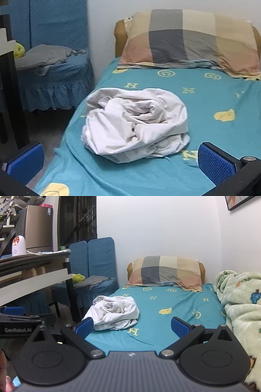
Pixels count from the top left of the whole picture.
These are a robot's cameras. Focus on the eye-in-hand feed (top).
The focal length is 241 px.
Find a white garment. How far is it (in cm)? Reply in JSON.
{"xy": [135, 123], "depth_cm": 47.8}
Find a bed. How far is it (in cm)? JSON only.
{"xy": [232, 94], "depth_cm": 76.5}
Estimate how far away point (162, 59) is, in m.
1.048
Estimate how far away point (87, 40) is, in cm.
140.8
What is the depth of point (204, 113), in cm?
64.6
